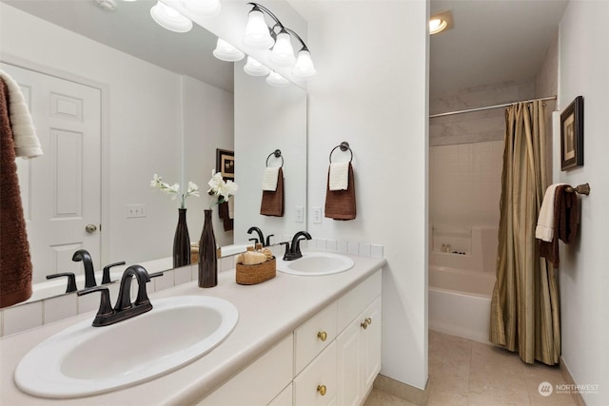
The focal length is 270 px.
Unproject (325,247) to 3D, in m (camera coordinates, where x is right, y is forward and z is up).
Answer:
(0.15, 1.88, -0.31)

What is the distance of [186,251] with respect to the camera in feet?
3.89

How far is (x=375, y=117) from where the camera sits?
5.58 ft

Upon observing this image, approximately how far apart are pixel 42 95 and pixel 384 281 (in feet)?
5.71

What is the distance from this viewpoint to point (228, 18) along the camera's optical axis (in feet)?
4.67

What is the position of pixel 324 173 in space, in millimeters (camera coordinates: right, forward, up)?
(137, 1899, 207)

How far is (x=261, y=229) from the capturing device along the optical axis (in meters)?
1.73

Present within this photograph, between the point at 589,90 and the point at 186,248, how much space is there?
2.20m

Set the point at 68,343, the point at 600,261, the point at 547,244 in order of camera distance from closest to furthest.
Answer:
the point at 68,343 < the point at 600,261 < the point at 547,244

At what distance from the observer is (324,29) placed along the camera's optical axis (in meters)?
1.90

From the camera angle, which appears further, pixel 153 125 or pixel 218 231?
pixel 218 231

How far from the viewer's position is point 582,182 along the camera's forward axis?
1.53 meters

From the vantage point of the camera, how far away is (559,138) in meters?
1.96

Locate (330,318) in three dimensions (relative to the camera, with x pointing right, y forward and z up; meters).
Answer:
(0.11, 1.09, -0.46)

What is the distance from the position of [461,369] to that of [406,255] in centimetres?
105

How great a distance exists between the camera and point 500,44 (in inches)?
87.9

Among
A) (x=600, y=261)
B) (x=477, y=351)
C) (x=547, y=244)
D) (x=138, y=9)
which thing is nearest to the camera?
(x=138, y=9)

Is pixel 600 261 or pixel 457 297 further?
pixel 457 297

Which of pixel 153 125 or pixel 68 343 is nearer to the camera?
pixel 68 343

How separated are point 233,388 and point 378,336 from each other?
1139 millimetres

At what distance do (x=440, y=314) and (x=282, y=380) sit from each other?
208 cm

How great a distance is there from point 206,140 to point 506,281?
2375 mm

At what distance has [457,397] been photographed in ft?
5.40
